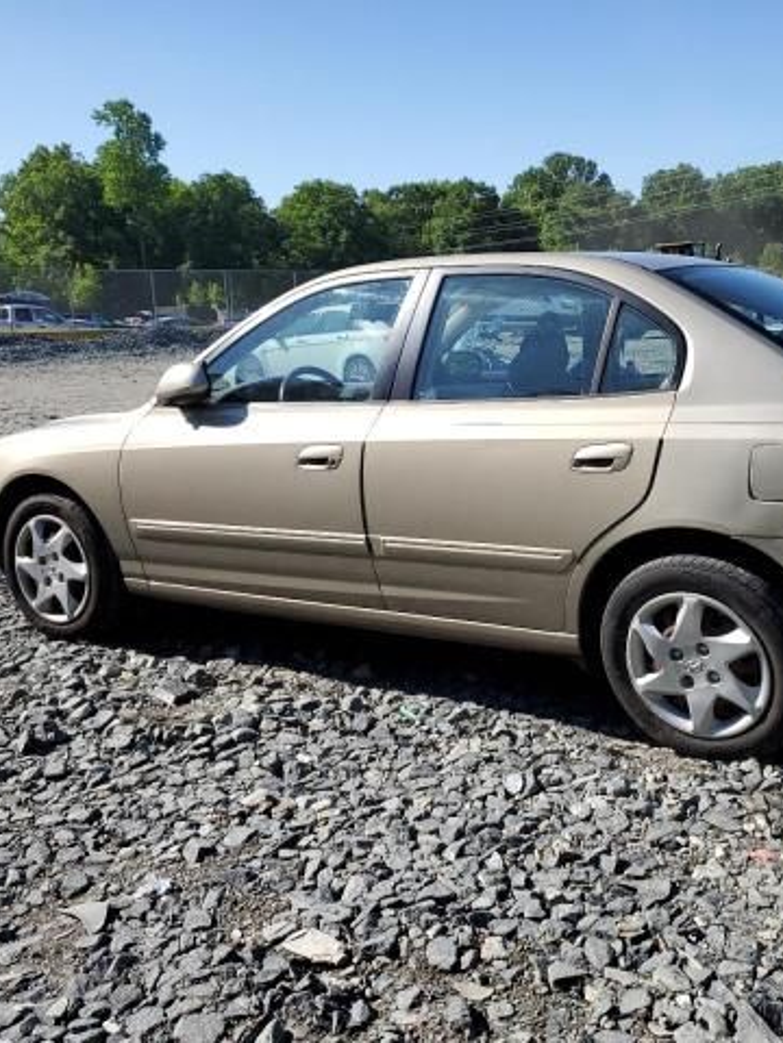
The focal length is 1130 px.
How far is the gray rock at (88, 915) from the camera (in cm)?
291.9
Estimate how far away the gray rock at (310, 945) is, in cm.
273.8
